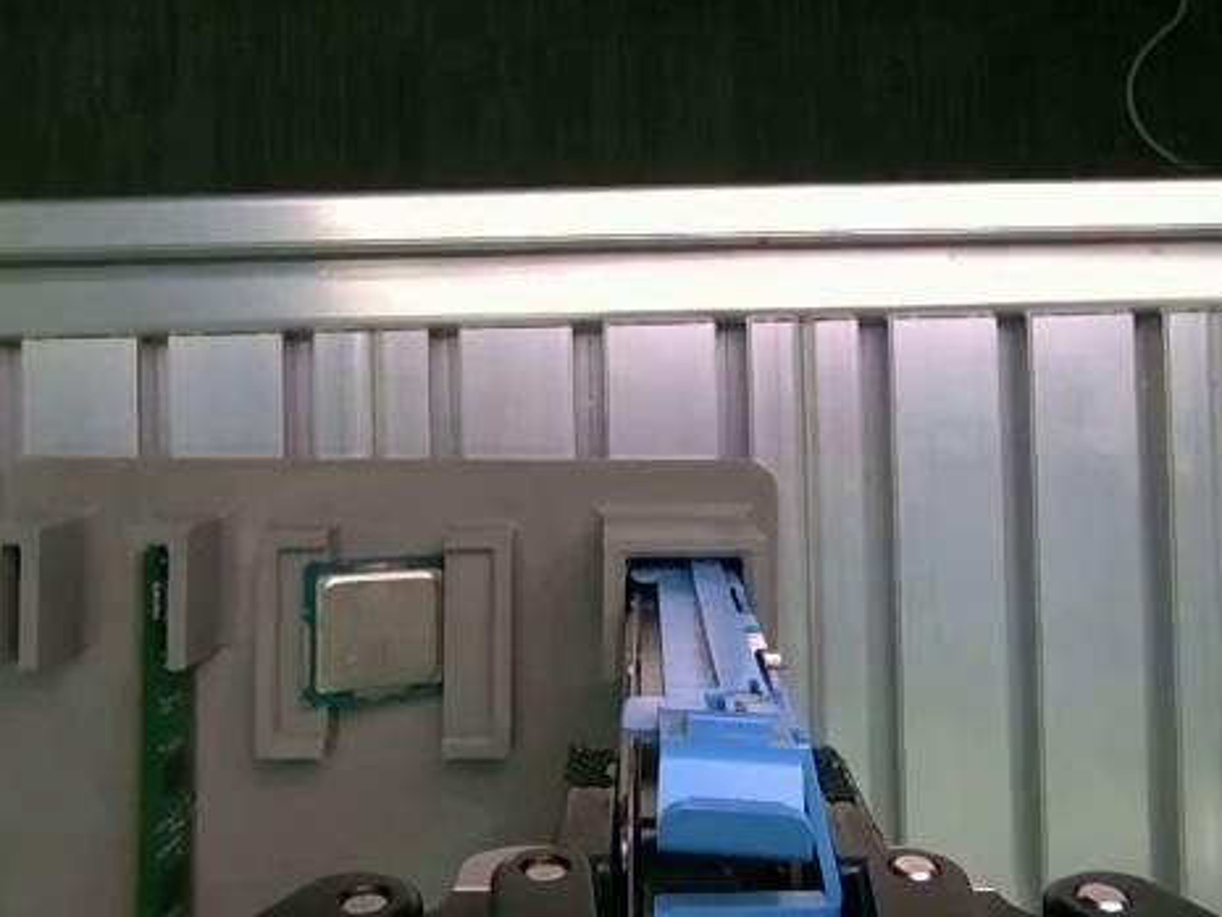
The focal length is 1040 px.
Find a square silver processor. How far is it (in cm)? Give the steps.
Location: (374, 616)
Endpoints: (314, 633), (440, 633)
Size in pixels = 440 - 314 = 126 px
Physical size ≈ 3.2 cm
Distance = focal length · physical size / size in pixels = 1040 · 3.2 / 126 = 26.4 cm
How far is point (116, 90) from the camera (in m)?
1.084
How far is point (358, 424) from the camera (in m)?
0.284
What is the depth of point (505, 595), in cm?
27.1
